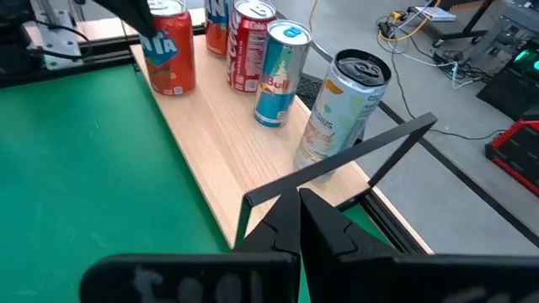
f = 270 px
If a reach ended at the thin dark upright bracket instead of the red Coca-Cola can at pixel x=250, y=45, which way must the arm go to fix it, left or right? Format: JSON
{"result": "left"}
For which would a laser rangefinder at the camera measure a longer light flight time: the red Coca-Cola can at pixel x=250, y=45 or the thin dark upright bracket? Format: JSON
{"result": "the red Coca-Cola can"}
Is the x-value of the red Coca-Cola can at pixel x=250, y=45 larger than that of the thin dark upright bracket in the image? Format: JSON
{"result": "no"}
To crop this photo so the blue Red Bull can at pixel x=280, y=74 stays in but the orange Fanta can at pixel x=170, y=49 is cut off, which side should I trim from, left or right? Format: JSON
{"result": "left"}
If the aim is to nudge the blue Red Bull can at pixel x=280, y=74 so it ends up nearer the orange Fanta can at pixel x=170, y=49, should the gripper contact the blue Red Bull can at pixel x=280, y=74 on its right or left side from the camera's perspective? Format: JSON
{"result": "right"}
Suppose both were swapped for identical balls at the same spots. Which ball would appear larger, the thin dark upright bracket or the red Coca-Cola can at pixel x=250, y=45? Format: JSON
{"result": "the thin dark upright bracket"}
